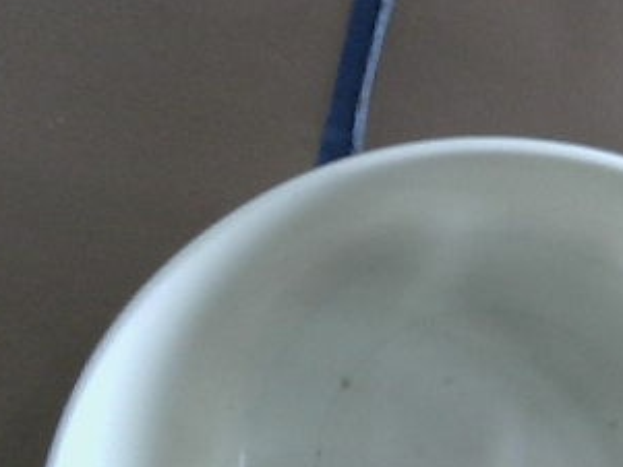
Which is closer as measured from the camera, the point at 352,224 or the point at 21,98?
the point at 352,224

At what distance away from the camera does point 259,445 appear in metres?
0.175

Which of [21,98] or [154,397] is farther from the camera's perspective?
[21,98]

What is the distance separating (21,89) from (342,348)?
0.258 feet

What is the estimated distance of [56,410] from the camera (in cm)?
18.9

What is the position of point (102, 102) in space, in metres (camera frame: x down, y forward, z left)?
(-0.025, 0.186, 0.039)

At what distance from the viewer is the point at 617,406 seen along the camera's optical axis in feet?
0.548

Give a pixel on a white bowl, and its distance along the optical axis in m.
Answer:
(464, 354), 0.171 m

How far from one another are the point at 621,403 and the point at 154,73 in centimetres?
10.5

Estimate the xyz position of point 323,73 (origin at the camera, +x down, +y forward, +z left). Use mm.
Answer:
(-30, 179, -2)

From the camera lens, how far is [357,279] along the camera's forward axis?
167 mm

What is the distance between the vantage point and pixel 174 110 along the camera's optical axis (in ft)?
0.602

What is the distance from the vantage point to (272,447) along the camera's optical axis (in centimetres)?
17.5

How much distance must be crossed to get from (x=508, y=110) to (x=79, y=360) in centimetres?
9.3

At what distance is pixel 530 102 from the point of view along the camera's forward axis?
0.173 m

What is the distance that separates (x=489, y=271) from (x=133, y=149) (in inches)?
2.79

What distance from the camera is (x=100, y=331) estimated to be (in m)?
0.188

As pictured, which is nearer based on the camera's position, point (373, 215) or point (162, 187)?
point (373, 215)
